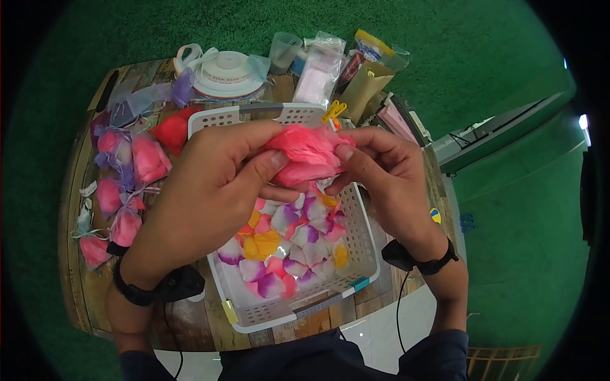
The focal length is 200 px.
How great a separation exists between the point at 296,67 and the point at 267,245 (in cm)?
46.8

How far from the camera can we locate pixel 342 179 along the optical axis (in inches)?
7.74

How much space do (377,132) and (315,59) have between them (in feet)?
1.307

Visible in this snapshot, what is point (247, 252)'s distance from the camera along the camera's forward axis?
0.299 meters

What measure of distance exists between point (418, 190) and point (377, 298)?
1.099ft

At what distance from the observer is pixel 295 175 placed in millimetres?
152

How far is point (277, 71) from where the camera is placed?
0.451 m

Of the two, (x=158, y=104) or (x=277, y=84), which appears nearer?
(x=158, y=104)

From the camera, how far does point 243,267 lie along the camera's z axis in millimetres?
294

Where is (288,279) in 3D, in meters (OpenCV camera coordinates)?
(-0.016, 0.145, 0.317)

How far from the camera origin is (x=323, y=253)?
35.2cm

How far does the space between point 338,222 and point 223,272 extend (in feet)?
0.764

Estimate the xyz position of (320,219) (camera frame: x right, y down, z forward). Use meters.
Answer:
(0.041, 0.044, 0.362)

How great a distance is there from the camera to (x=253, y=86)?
0.418 m

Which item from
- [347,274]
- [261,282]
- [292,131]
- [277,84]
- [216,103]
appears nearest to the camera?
[292,131]

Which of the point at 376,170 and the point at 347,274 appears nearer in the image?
the point at 376,170

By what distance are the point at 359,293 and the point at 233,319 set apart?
0.873 feet

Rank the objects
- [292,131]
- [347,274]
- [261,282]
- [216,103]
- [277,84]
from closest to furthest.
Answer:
[292,131] < [261,282] < [347,274] < [216,103] < [277,84]

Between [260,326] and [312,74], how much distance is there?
55.0 cm

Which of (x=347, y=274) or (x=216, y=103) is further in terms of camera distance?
(x=216, y=103)

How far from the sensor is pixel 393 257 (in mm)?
245

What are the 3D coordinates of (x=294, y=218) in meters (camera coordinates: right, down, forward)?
(-0.006, 0.039, 0.344)

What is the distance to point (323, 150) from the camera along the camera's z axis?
5.80 inches
